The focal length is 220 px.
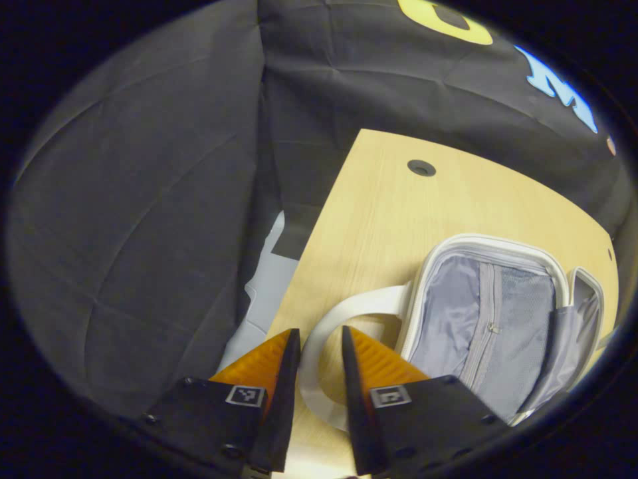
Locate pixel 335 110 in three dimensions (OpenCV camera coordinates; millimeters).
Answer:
(60, -566, 677)

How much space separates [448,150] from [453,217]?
0.920ft

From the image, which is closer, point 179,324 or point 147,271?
point 147,271

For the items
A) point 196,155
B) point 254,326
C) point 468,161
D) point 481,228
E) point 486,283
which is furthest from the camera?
point 254,326

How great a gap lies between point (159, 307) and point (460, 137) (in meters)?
1.189

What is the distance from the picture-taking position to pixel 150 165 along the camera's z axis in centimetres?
38.4

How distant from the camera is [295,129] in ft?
2.651

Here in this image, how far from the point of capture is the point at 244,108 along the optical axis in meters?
0.610

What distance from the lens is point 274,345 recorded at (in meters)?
0.116

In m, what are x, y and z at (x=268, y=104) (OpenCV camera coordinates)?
(-0.216, -0.648, 0.713)

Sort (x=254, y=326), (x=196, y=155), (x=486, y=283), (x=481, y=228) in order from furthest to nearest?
(x=254, y=326) > (x=196, y=155) > (x=481, y=228) > (x=486, y=283)

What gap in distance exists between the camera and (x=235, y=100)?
547 mm

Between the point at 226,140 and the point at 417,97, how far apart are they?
2.215ft

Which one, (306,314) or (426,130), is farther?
(426,130)

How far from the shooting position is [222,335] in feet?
2.702

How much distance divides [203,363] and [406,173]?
1072mm

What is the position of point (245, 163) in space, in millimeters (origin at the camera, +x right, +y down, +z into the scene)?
(-287, -339, 750)

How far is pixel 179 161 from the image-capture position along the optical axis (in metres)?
0.464

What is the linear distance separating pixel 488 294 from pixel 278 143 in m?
0.995

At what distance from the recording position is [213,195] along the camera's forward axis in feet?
2.106

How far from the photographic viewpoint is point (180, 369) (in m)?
0.533

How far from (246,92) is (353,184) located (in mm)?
644

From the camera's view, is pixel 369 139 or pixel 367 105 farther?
pixel 367 105
